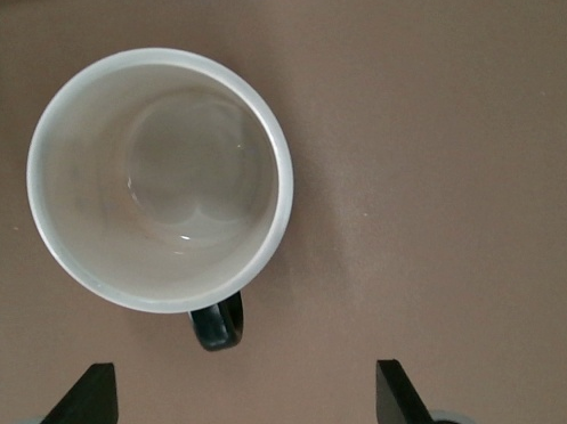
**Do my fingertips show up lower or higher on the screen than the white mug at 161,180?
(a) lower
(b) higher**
(a) lower

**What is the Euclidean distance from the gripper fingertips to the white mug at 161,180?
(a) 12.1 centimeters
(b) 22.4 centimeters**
(a) 12.1 centimeters

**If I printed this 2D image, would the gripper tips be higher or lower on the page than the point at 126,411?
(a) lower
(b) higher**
(b) higher

